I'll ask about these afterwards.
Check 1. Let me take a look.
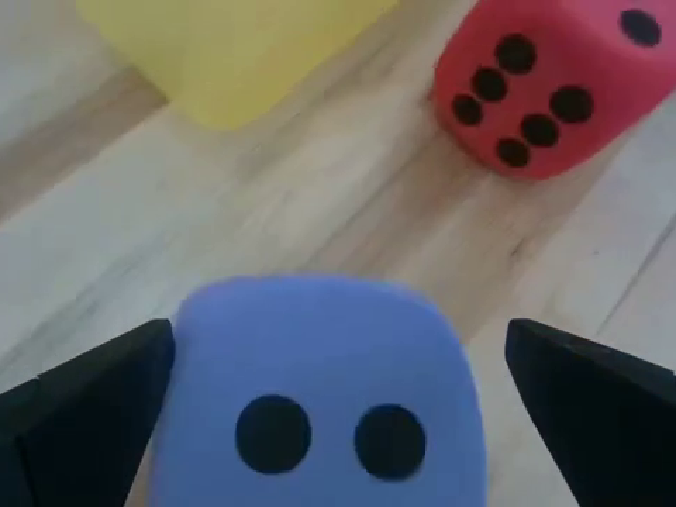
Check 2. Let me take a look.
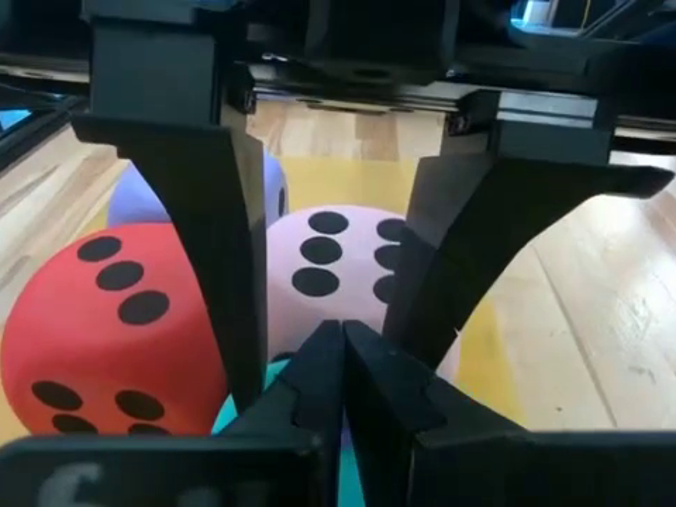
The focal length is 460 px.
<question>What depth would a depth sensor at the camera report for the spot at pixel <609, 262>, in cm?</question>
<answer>roughly 31.9 centimeters</answer>
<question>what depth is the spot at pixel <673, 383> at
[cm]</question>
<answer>roughly 24.0 centimeters</answer>
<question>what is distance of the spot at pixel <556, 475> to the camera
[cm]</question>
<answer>roughly 3.7 centimeters</answer>
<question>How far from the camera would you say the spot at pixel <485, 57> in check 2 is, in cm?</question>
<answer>roughly 8.3 centimeters</answer>
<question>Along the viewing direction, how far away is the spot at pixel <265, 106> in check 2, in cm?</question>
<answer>roughly 52.9 centimeters</answer>
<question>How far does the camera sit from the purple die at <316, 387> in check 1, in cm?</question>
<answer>roughly 11.6 centimeters</answer>
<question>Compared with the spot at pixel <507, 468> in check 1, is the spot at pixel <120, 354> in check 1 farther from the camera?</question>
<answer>no</answer>
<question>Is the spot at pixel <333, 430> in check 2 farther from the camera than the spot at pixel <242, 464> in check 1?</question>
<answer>no</answer>
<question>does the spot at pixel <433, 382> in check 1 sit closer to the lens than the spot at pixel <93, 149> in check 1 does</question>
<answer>yes</answer>
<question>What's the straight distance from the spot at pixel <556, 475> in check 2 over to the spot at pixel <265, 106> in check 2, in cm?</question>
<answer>roughly 53.7 centimeters</answer>
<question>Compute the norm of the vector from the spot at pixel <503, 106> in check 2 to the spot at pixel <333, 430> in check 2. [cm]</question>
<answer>roughly 6.6 centimeters</answer>
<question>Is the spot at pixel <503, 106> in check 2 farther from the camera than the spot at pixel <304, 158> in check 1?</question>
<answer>no</answer>
